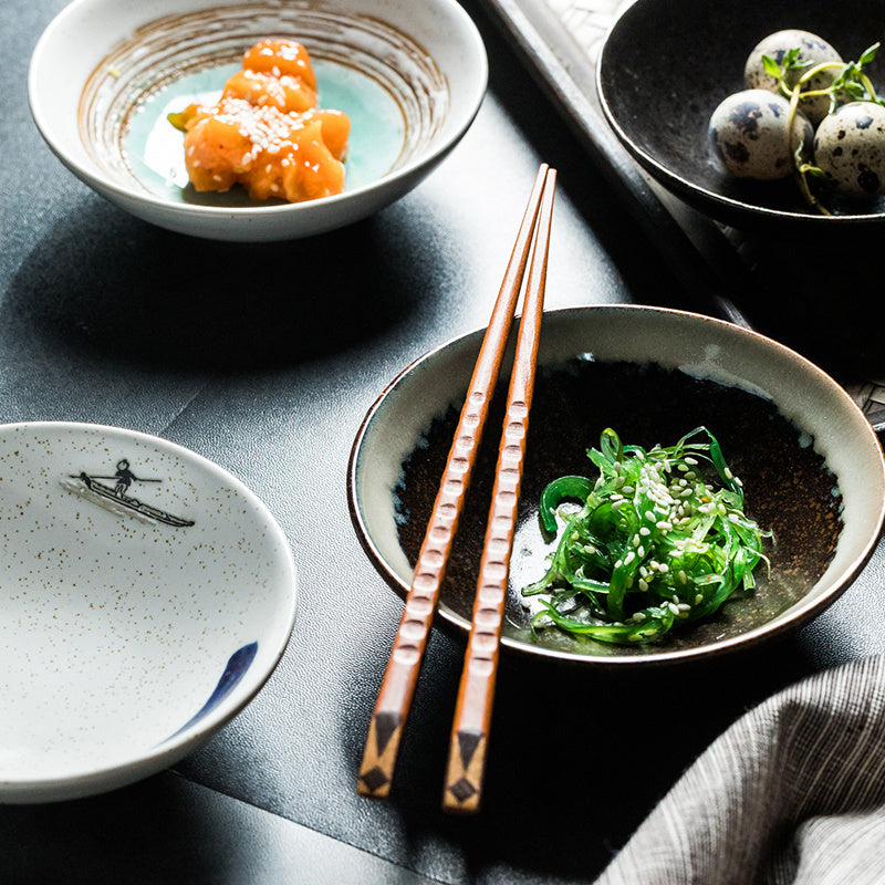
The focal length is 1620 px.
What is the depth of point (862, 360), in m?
0.483
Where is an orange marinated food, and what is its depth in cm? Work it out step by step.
Pixel: (268, 131)
Edge pixels: (186, 135), (350, 126)
Size in pixels = sqrt((350 - 186)^2 + (135 - 126)^2) = 164 px
Physical size: about 5.4 cm
Depth = focal length * physical size / size in pixels = 1620 * 5.4 / 164 = 53.3 cm
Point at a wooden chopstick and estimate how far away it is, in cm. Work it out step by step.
Pixel: (496, 550)
Edge pixels: (460, 811), (553, 169)
Size in pixels = sqrt((553 - 460)^2 + (811 - 169)^2) = 649 px
Physical size: about 14.4 cm
Depth = focal length * physical size / size in pixels = 1620 * 14.4 / 649 = 35.9 cm
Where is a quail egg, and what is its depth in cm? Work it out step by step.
Pixel: (758, 135)
Edge pixels: (710, 120), (810, 152)
Size in pixels = sqrt((810 - 710)^2 + (152 - 120)^2) = 105 px
Physical size: about 3.3 cm
Depth = focal length * physical size / size in pixels = 1620 * 3.3 / 105 = 50.9 cm
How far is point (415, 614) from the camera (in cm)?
35.5
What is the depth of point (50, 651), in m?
0.413
